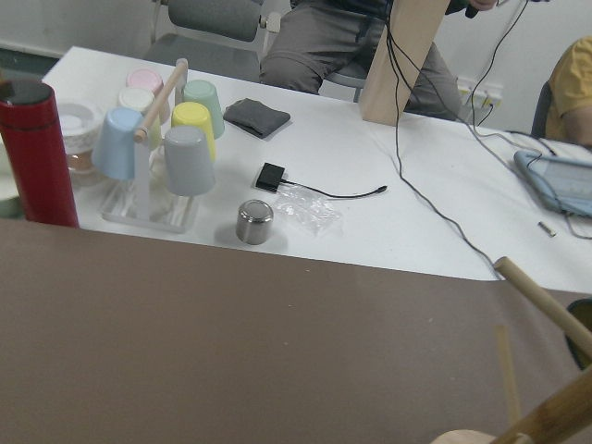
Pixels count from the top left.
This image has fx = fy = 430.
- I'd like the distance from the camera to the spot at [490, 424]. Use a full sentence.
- The depth at the spot at [490, 424] is 44.8 cm.
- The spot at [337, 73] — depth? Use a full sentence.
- From the lens, the spot at [337, 73] is about 138.2 cm away.
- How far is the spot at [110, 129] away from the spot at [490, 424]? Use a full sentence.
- From the spot at [110, 129] to the spot at [490, 424] it is 58.8 cm.
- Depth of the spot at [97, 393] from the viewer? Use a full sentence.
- The camera's distance to the spot at [97, 393] comes out to 38.3 cm.
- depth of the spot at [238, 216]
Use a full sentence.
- The camera's distance to the spot at [238, 216] comes out to 70.1 cm.
